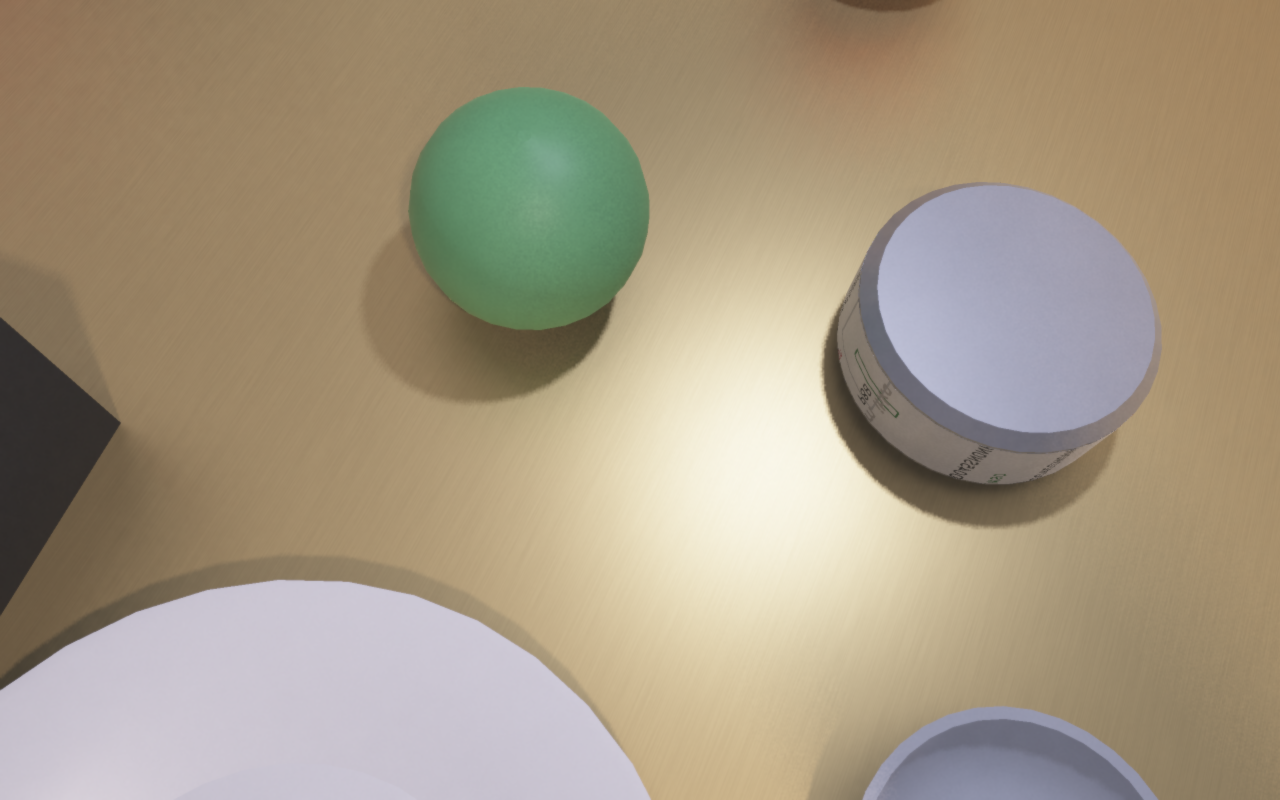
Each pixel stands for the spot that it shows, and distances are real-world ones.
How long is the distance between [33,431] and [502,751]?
0.141m

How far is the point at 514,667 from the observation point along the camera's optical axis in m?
0.247

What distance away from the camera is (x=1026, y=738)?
0.252m

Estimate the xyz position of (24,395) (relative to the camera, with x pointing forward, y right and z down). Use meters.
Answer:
(0.244, -0.149, -0.001)

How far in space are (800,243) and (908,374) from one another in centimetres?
7.3

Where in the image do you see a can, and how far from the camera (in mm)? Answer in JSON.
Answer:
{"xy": [997, 333], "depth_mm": 273}

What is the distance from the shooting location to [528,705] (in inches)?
9.68

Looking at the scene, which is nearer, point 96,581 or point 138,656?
point 138,656

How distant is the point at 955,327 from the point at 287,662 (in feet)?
0.637

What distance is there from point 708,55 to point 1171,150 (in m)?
0.162

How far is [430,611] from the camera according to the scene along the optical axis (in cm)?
25.1

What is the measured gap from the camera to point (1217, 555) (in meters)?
0.288

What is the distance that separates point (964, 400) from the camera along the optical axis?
264 millimetres

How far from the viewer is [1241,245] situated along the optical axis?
1.084 ft

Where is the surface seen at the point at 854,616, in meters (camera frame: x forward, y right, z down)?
(0.276, 0.059, 0.059)

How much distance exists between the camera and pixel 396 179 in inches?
12.73

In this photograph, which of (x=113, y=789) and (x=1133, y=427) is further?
(x=1133, y=427)

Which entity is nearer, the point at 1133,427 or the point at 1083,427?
the point at 1083,427
